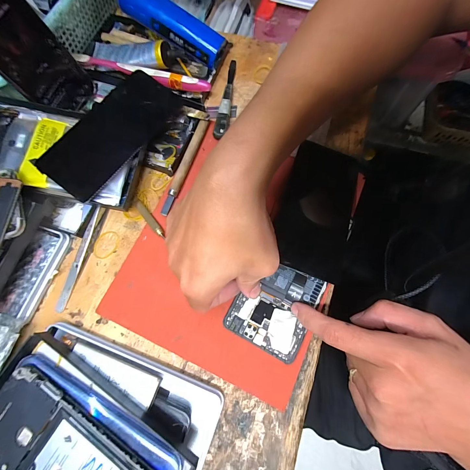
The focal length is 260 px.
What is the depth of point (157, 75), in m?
0.316
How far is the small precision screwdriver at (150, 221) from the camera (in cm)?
28.7
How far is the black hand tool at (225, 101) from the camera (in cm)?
32.8
